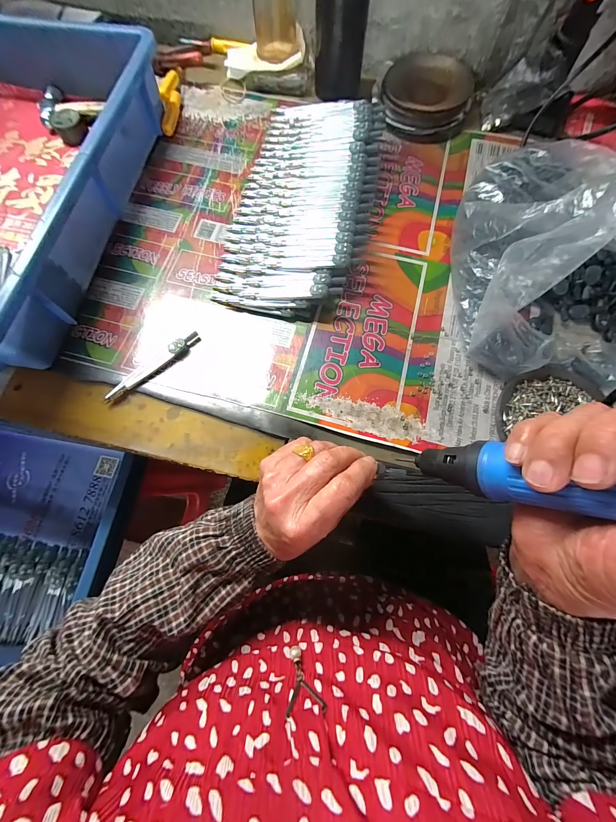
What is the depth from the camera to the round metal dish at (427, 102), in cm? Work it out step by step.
Opposite edges: (380, 95), (473, 95)
Physical size across the view ≈ 12.9 cm
Apparent size = 473 - 380 = 93 px
Focal length ≈ 300 px
Distance from the camera = focal length × physical size / apparent size = 300 × 12.9 / 93 = 41.6 cm
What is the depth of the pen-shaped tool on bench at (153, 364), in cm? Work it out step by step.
Opposite edges: (106, 403), (198, 334)
Physical size across the view ≈ 11.7 cm
Apparent size = √((198 - 106)² + (403 - 334)²) = 115 px
Distance from the camera = focal length × physical size / apparent size = 300 × 11.7 / 115 = 30.5 cm
